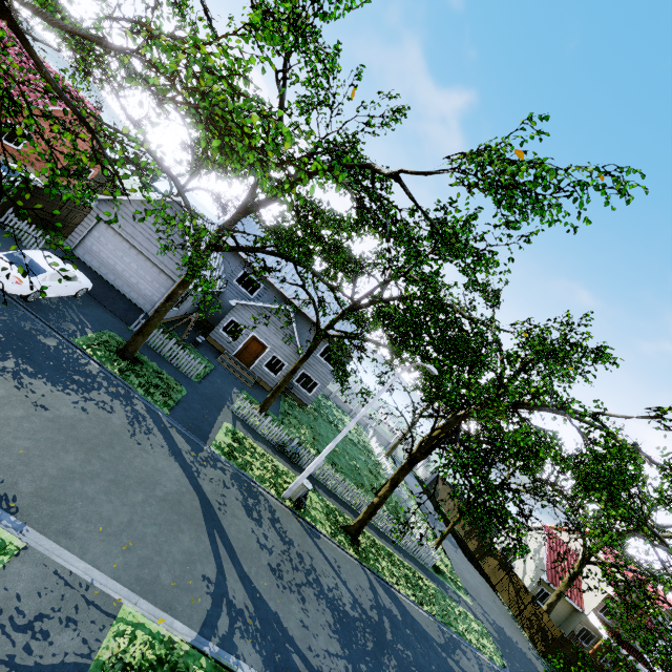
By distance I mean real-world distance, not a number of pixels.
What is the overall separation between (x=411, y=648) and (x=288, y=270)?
24.9 metres

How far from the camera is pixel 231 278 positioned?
26719mm

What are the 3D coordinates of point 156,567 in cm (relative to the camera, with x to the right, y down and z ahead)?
(-442, 571, 829)

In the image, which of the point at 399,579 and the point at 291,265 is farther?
the point at 291,265

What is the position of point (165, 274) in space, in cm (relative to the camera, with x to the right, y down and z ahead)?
(-952, -343, 1875)

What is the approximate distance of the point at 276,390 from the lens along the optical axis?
20266 mm

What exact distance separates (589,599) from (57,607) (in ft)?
136

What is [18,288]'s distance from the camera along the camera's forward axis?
39.7 feet

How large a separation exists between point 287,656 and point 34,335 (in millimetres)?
12904

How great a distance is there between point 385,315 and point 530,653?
85.0 ft

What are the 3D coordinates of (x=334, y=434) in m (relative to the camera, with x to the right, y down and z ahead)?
(-0.14, 8.61, 29.48)

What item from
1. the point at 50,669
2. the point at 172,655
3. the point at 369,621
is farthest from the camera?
the point at 369,621

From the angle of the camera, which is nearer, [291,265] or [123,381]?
[123,381]

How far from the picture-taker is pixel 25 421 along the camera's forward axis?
29.0 feet

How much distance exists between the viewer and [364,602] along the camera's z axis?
13461 mm

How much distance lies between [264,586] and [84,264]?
17.8 metres

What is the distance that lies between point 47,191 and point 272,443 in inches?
608

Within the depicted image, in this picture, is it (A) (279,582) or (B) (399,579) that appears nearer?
(A) (279,582)

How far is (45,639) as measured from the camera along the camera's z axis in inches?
226

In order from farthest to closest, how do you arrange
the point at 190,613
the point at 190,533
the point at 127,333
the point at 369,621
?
the point at 127,333
the point at 369,621
the point at 190,533
the point at 190,613

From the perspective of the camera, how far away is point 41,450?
8.51m

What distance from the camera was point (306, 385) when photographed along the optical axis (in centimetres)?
2867

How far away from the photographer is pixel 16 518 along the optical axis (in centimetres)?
695
